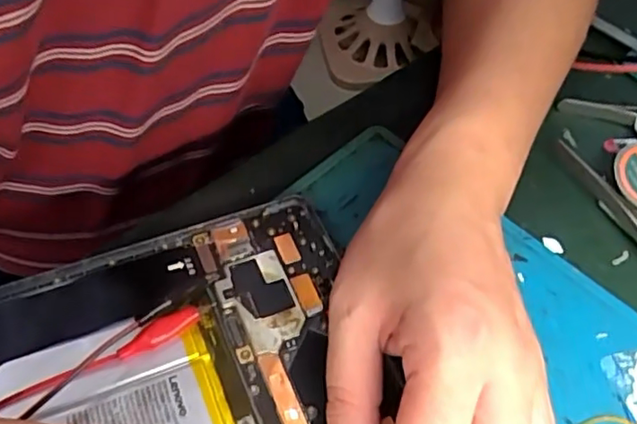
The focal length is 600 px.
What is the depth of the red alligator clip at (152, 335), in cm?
24.0
